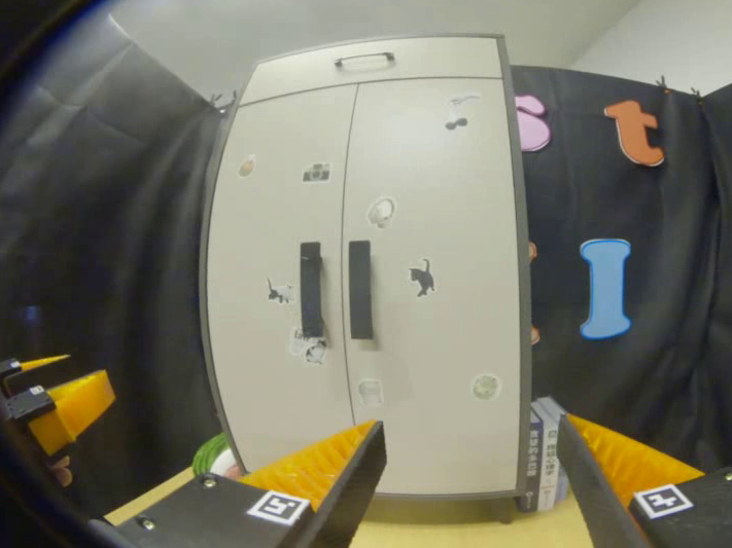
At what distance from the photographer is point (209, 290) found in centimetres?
61.0

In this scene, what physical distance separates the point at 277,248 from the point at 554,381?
760mm

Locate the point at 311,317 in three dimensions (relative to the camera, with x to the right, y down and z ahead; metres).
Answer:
(-0.093, 0.079, 0.542)

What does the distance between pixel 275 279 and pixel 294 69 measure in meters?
0.517

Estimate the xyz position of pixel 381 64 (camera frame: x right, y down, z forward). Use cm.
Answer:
(-1.0, -49.4, 56.3)

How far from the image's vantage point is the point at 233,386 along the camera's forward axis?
23.57 inches

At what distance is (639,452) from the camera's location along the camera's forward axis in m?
0.070

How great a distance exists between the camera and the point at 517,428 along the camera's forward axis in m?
0.472

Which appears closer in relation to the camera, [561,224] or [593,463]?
[593,463]

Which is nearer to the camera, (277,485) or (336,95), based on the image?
(277,485)

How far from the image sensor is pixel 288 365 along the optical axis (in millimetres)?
574

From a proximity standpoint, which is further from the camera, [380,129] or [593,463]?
[380,129]

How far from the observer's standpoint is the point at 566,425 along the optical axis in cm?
11.0

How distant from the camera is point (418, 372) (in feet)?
1.718

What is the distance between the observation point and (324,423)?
0.562 meters

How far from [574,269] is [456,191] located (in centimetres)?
43.8

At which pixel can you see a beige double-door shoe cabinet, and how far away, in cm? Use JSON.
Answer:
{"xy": [369, 266], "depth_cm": 53.2}

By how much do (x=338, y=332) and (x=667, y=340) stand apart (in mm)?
857
